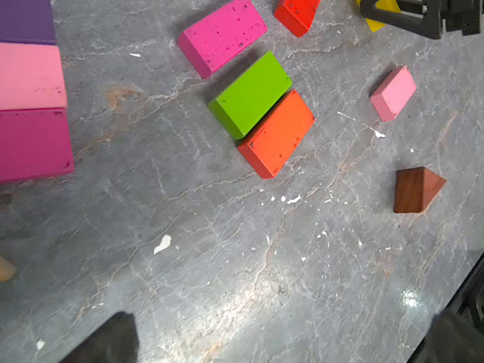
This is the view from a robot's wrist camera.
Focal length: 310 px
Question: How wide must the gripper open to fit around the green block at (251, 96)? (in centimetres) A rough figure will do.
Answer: Approximately 3cm.

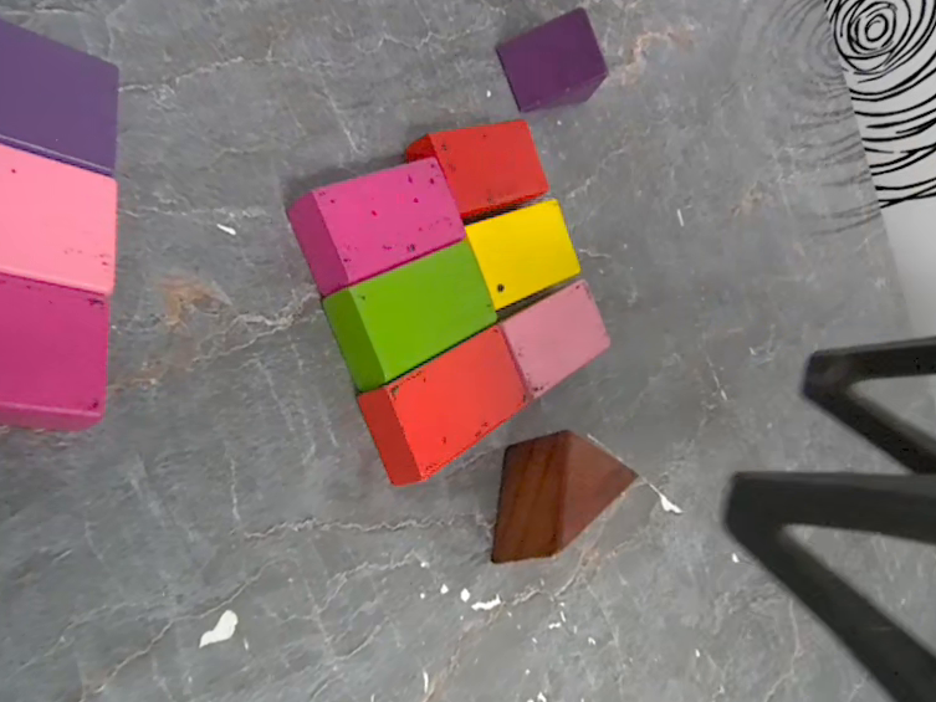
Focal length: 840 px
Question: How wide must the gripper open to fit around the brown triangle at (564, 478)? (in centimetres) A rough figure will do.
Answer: Approximately 5cm.

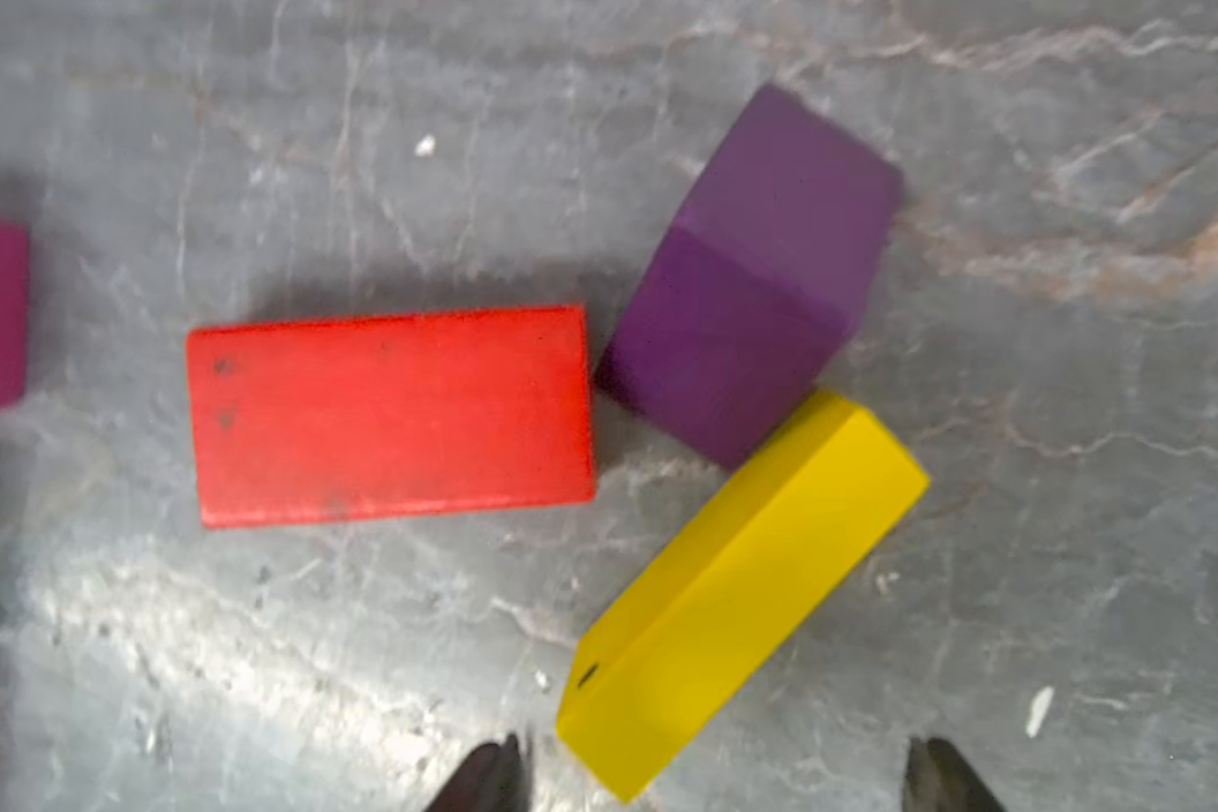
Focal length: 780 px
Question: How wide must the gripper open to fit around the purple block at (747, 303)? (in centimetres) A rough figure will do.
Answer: Approximately 3cm.

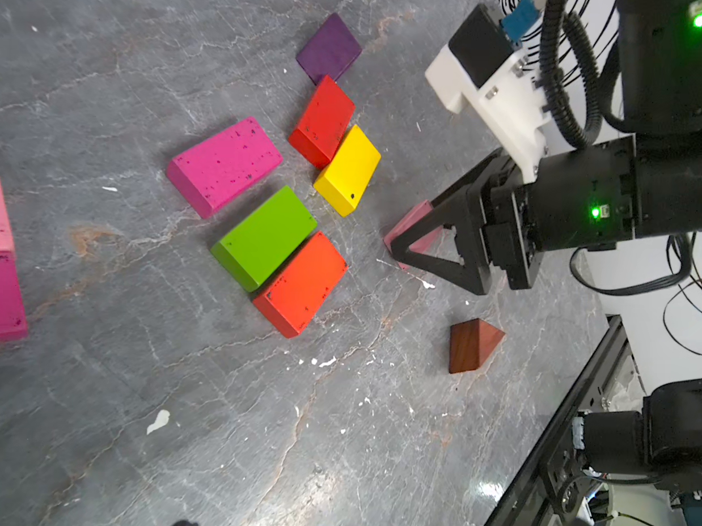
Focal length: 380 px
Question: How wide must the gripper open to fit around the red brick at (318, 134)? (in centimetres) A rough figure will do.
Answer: Approximately 3cm.

